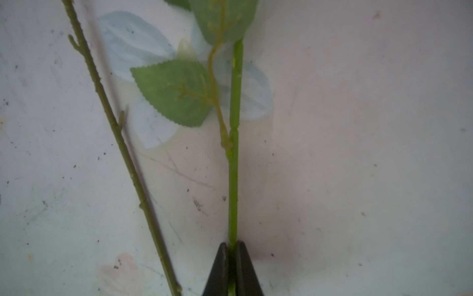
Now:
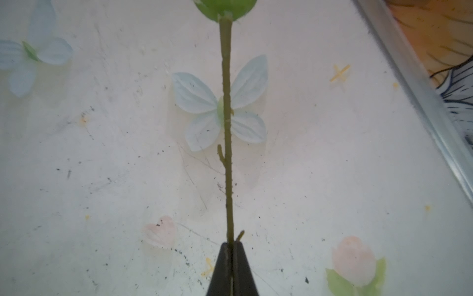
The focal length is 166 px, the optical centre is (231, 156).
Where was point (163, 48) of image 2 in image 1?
out of view
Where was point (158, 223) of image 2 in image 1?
[116, 265]
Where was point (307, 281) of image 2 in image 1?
out of view
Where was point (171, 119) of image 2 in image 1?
[108, 99]
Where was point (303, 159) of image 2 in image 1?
[355, 139]
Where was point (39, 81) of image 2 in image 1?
out of view
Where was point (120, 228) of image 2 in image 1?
[69, 271]
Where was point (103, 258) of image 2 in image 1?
out of view
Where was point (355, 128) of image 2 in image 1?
out of view
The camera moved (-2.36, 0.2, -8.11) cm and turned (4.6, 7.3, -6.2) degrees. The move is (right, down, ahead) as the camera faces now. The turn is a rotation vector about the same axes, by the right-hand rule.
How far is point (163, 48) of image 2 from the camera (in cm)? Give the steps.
Match in image 1: out of view, so can't triangulate
Depth by eye ~ 18.3 cm
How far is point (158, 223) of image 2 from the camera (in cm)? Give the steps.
Match in image 1: (116, 265)
Lens distortion: small, but non-square pixels can throw off triangulation
Depth by eye ~ 18.0 cm
